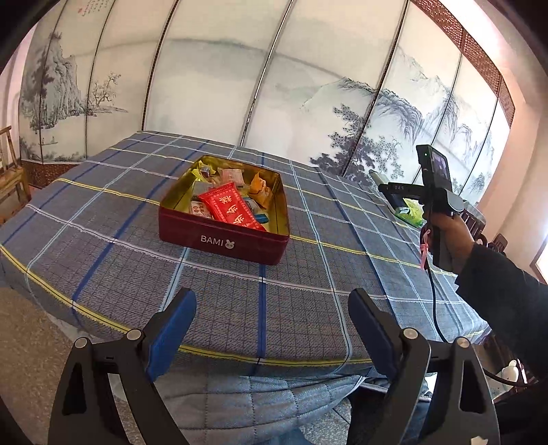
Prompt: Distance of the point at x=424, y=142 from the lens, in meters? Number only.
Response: 0.881

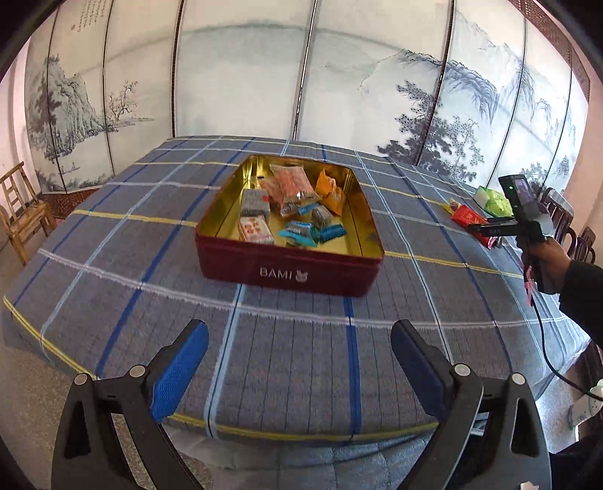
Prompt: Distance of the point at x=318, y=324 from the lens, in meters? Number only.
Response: 0.199

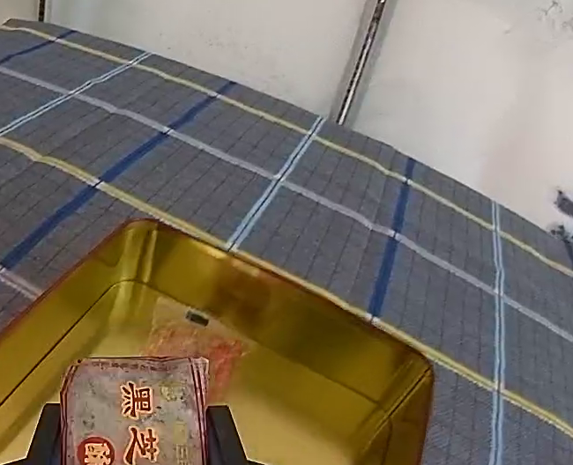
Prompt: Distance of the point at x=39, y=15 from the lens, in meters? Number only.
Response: 0.770

